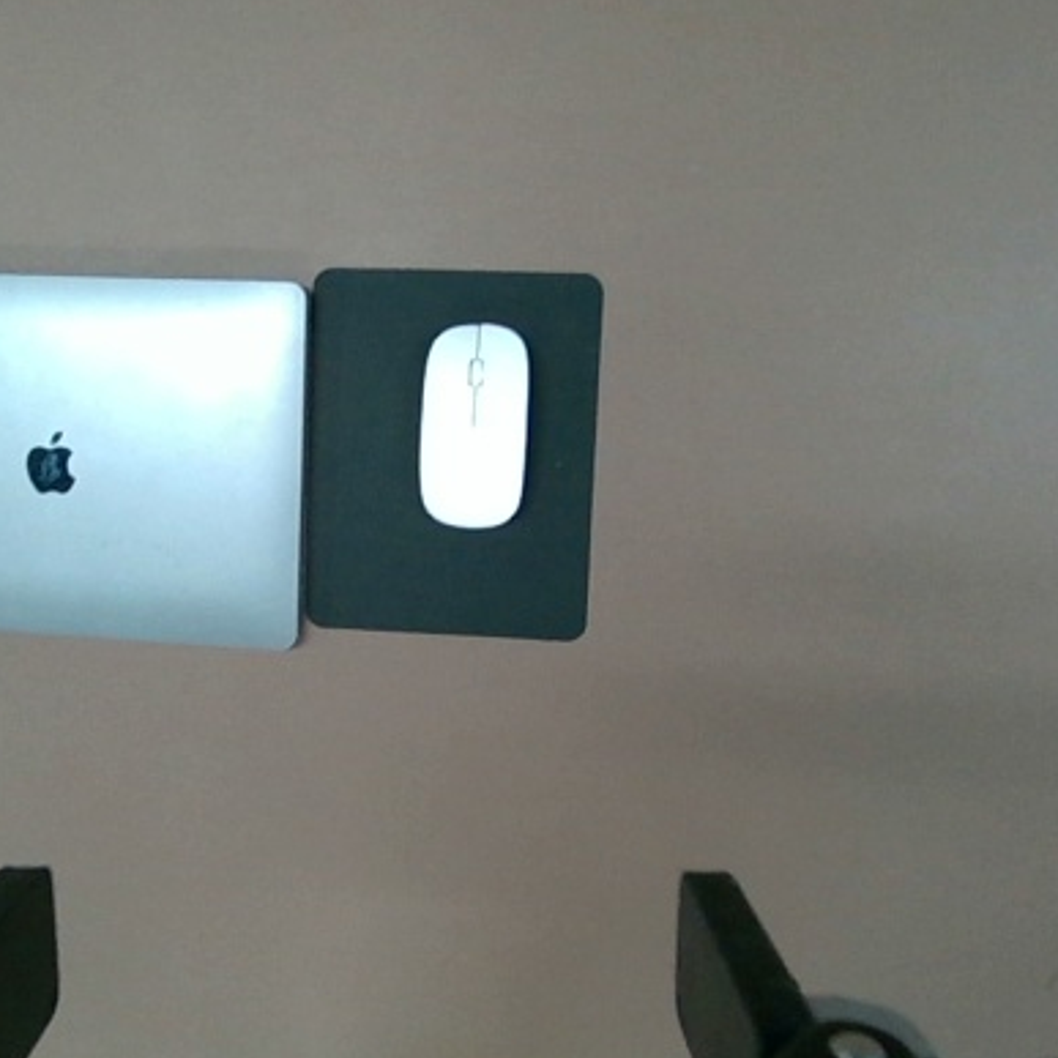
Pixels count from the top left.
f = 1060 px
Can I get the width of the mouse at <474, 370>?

It measures about 5.8 cm.

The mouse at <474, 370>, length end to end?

I'd say 11.4 cm.

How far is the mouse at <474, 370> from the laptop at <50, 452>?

Around 25.4 cm.

